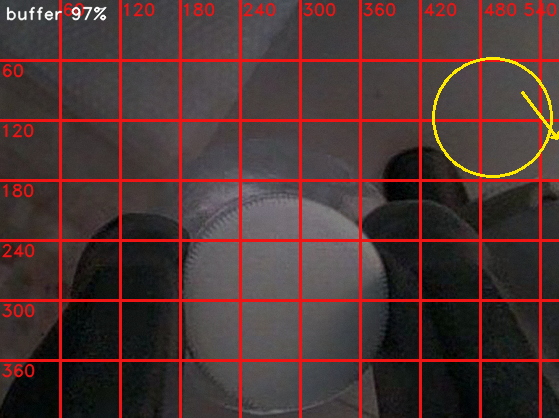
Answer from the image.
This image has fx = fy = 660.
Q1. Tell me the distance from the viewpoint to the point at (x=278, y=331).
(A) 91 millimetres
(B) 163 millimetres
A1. A

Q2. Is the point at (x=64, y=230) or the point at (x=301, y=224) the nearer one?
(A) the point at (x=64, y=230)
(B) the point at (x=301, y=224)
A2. B

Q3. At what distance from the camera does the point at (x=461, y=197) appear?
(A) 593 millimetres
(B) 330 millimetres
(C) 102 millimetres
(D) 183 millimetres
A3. A

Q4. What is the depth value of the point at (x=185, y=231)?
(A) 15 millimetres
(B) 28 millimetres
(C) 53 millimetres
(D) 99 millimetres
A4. D

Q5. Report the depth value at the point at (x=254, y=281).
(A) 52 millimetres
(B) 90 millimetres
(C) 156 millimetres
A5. B

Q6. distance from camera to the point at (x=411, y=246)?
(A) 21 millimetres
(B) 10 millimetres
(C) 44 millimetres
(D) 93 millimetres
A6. D

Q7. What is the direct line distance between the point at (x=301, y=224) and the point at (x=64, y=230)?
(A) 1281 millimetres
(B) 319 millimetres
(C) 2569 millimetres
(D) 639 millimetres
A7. D

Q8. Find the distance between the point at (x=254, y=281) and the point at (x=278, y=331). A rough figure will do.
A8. 8 millimetres.

